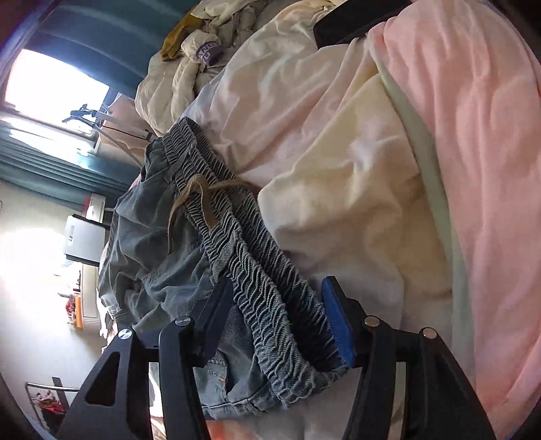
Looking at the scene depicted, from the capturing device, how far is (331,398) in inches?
4.39

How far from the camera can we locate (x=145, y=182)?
0.235 metres

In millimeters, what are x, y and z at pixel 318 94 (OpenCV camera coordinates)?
(42, -130, 170)

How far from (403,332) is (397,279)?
61mm

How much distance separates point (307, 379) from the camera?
9.1 cm

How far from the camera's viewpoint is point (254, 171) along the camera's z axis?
0.195m

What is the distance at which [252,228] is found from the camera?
166 millimetres

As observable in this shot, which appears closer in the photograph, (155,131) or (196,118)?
(196,118)

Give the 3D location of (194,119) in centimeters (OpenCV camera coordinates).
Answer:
(-13.6, -18.2, 29.7)

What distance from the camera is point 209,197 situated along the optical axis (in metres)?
0.195

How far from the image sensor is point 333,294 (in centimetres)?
9.6

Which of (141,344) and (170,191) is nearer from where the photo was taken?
(141,344)

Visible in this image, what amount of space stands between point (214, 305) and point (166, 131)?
0.916 meters

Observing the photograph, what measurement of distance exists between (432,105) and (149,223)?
336 mm

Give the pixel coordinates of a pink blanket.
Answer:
(473, 169)

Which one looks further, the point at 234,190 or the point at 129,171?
the point at 129,171

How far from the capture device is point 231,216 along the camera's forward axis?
0.179 meters

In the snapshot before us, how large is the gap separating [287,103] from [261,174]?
8.5 centimetres
